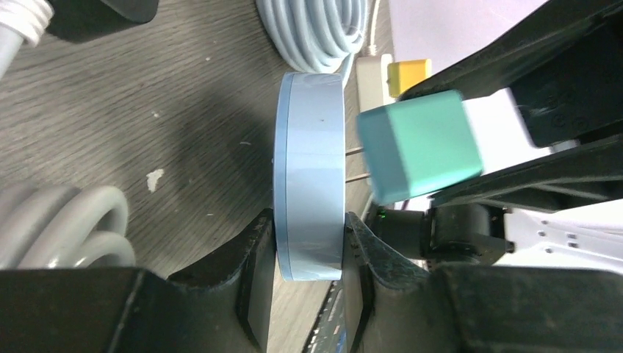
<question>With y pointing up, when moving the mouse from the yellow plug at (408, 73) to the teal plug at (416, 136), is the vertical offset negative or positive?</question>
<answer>negative</answer>
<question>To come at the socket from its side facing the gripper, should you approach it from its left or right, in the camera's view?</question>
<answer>left</answer>
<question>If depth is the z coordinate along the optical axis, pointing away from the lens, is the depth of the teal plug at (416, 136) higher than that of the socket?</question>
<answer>no</answer>
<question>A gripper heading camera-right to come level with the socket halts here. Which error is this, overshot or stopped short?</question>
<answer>stopped short</answer>
